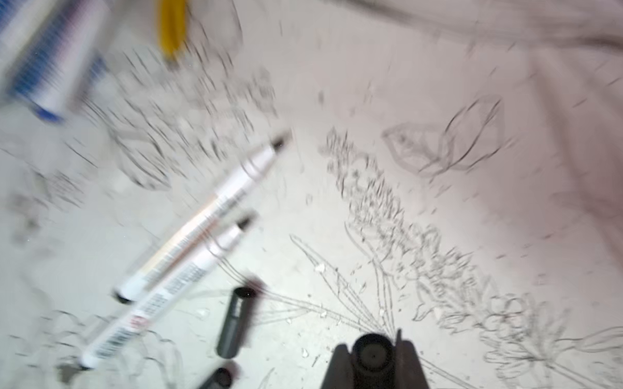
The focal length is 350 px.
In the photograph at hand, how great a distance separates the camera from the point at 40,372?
0.256m

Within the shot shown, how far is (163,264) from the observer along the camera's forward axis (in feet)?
0.712

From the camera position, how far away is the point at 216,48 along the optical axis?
213 millimetres

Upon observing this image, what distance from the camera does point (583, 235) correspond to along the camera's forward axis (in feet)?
0.549

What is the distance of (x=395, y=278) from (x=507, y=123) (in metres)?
0.101

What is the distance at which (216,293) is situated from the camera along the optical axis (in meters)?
0.223

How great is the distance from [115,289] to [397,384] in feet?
0.686

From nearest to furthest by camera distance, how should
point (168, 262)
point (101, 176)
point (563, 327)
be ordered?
point (563, 327) → point (168, 262) → point (101, 176)

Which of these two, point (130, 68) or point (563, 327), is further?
point (130, 68)

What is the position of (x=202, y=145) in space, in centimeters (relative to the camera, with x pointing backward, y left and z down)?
(-21.9, 6.2, -2.8)

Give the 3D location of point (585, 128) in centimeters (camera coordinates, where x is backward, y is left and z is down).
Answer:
(-16.3, -14.6, -3.3)

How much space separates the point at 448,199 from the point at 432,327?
6.7 cm

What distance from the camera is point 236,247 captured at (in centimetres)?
21.7

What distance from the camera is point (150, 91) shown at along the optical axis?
0.225 meters

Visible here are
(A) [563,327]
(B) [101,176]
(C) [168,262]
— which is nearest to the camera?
(A) [563,327]

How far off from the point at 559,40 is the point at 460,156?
79 mm

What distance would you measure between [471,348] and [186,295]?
0.545 feet

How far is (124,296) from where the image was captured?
8.81 inches

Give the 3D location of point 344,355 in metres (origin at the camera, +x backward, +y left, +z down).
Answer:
(-0.089, -0.009, 0.037)

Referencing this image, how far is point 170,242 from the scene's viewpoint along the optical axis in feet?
0.704

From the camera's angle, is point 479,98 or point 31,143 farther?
point 31,143

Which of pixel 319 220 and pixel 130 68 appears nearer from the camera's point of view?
pixel 319 220

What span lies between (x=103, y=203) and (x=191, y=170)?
0.195 feet
